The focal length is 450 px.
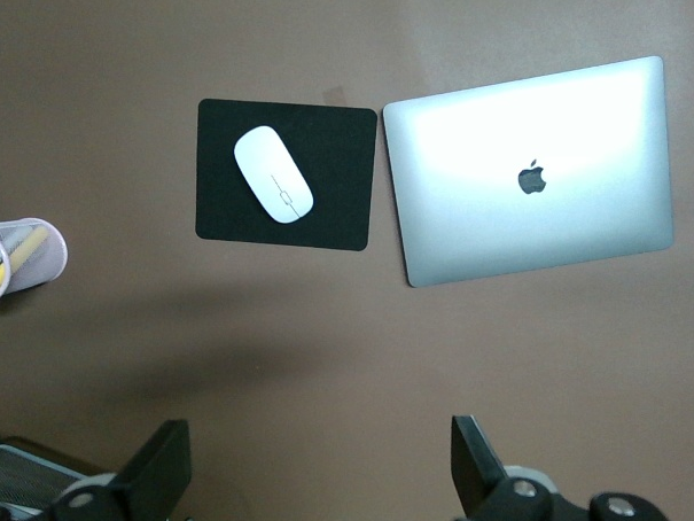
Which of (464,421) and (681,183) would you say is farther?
(681,183)

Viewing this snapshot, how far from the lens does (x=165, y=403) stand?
575 mm

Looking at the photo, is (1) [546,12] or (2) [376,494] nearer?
(1) [546,12]

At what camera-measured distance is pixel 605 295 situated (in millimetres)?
517

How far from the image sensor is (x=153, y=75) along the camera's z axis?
0.508 metres

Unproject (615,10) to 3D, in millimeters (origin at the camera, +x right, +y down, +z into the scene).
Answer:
(287, -267, 468)

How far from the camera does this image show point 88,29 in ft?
1.654

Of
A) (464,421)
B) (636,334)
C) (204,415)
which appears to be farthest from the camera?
(204,415)

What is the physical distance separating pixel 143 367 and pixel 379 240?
34.1 cm

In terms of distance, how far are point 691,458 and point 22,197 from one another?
884mm

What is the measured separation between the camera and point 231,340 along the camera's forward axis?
0.555 m

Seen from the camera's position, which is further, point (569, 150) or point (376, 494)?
point (376, 494)

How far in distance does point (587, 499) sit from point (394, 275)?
0.384m

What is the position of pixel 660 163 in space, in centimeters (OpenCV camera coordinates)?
(34.7, -10.7, 48.4)

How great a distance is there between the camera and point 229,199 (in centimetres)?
52.5

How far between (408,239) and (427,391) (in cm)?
19.3

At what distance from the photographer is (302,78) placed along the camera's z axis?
49.9cm

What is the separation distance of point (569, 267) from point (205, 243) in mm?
432

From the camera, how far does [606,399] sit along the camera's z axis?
53.8cm

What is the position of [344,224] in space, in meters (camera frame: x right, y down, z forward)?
(-0.003, -0.042, 0.522)

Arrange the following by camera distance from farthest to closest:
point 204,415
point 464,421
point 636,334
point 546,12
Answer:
point 204,415
point 636,334
point 546,12
point 464,421

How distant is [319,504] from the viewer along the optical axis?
585 mm

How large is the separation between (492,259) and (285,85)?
310 millimetres
